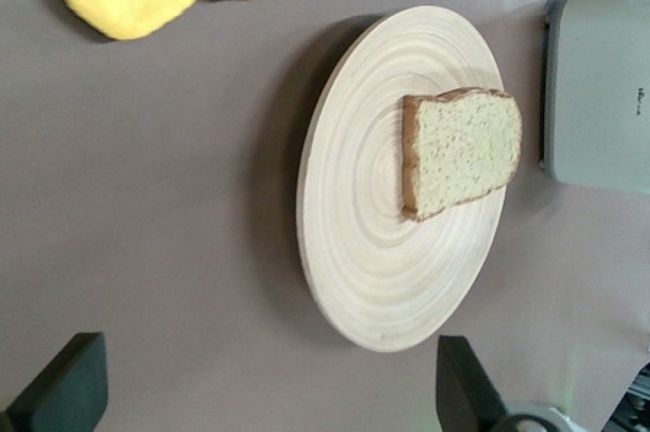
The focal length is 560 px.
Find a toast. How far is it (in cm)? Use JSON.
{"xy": [462, 150], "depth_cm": 52.8}
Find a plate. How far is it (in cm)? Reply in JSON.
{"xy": [375, 237], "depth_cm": 49.7}
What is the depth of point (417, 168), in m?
0.500
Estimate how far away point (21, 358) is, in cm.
30.6
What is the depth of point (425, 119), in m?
0.493
